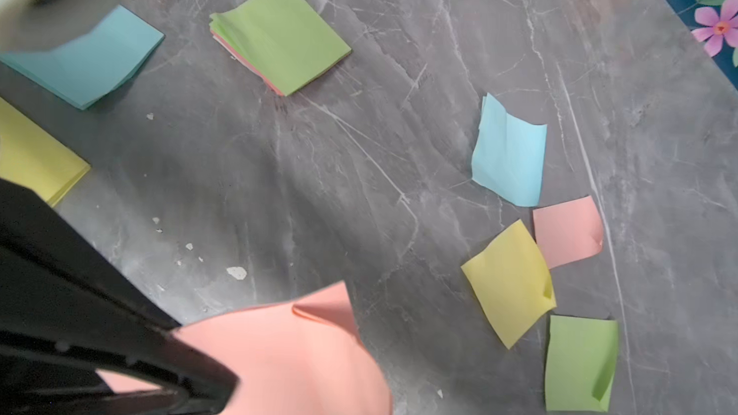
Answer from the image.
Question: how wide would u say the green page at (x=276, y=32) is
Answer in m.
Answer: 0.076 m

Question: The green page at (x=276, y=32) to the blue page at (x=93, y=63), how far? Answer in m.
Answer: 0.128 m

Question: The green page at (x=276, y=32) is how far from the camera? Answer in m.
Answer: 0.257 m

